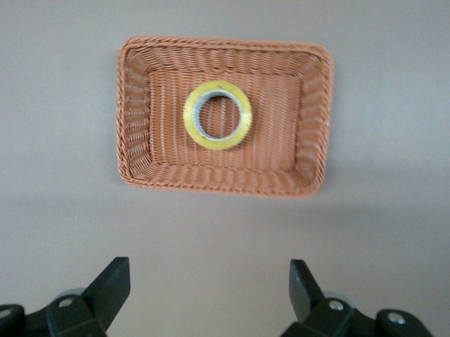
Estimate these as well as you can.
Q: If a gripper carried one of them right in front of its camera, which would leave less of the scene visible, the yellow translucent tape roll or the brown basket at (285, 77)?
A: The brown basket
Q: Suppose the length of the brown basket at (285, 77) minus the length of the yellow translucent tape roll came out above zero. Must something have gone wrong?
A: No
